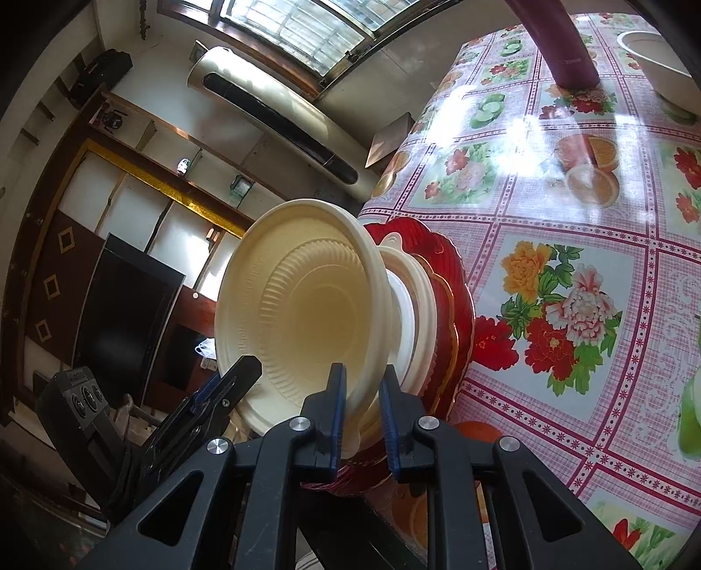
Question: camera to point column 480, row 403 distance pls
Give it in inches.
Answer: 5.4 in

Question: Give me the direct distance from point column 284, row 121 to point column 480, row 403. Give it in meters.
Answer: 1.878 m

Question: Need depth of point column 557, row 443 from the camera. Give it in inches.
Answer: 3.6 in

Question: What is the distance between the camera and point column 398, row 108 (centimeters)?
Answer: 140.9 cm

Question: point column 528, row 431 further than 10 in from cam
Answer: no

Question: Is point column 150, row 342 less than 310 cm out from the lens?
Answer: yes

